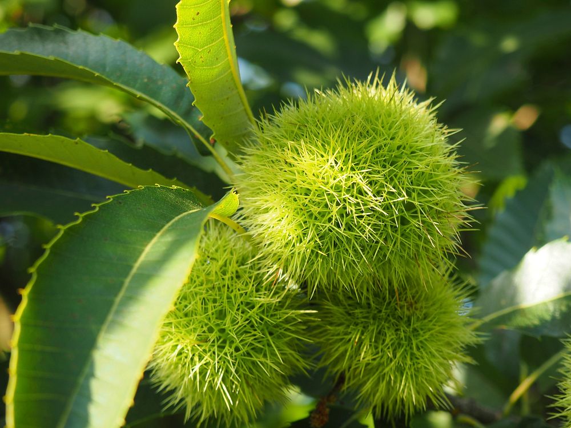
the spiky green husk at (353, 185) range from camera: 0.226 meters
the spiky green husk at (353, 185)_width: 0.063 meters
